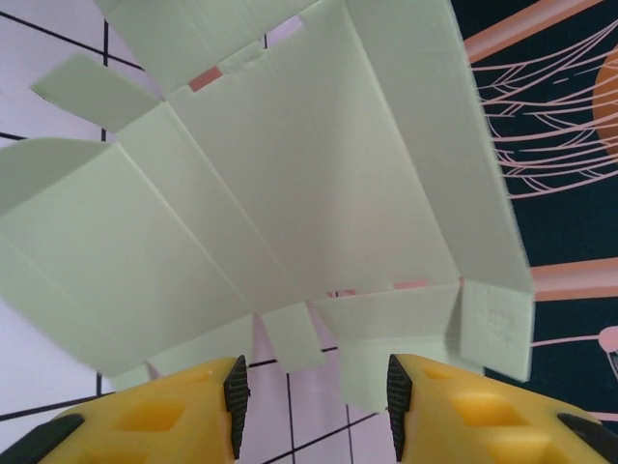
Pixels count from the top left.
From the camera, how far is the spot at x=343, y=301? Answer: 25.0 cm
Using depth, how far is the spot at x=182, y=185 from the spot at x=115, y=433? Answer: 17.1 cm
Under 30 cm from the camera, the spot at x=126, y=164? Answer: Yes
